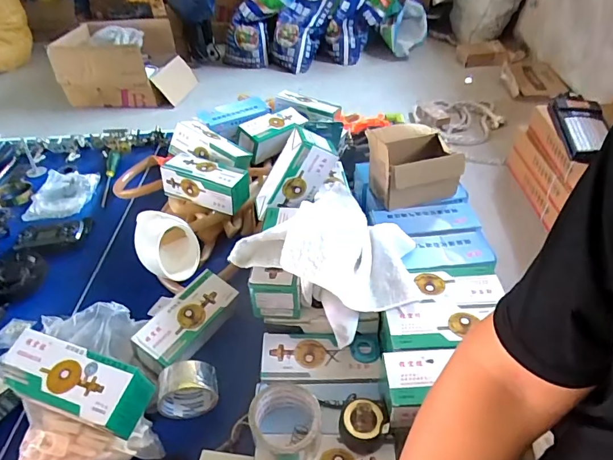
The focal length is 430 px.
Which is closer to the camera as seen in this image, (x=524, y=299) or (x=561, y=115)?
(x=524, y=299)

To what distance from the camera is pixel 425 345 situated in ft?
1.878

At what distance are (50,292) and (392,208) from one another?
72.3 cm

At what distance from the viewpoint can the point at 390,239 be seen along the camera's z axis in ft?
2.285

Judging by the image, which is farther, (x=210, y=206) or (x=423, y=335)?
(x=210, y=206)

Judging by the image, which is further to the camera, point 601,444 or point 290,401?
point 290,401

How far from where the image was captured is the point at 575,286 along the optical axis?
283mm

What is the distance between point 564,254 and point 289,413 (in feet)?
1.388

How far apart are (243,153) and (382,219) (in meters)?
0.387

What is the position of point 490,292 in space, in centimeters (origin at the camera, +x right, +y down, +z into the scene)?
(27.9, 9.5, 65.0)

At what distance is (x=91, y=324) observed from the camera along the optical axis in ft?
2.217

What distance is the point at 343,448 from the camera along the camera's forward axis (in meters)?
0.551

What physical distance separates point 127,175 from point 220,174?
1.266 ft

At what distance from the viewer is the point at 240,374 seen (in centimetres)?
71.0

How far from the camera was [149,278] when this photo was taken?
0.885 m

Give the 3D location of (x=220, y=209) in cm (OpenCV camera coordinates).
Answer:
(-18.8, -4.6, 94.1)

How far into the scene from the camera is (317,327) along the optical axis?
2.170 feet

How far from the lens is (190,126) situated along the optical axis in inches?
39.79

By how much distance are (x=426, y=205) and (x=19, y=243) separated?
0.882 m

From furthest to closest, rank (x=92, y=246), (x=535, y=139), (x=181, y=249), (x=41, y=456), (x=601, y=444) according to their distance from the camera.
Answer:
(x=535, y=139), (x=92, y=246), (x=181, y=249), (x=41, y=456), (x=601, y=444)

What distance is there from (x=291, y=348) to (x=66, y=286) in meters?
0.571

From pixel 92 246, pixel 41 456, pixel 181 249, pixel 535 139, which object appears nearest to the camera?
pixel 41 456

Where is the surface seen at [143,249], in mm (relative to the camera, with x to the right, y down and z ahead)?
(-324, 38, 850)
